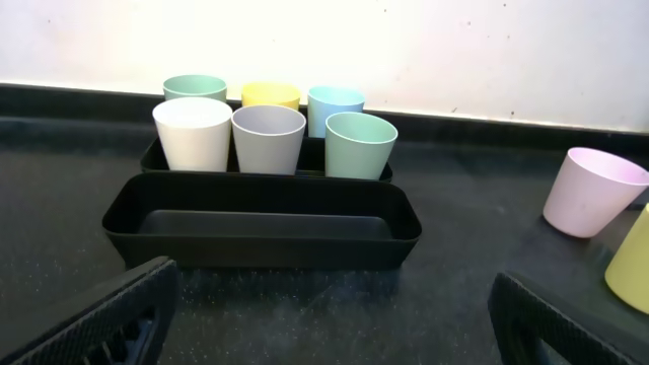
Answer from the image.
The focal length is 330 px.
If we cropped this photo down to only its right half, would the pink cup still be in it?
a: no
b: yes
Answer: b: yes
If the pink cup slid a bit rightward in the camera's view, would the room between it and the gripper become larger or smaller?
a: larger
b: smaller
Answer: a: larger
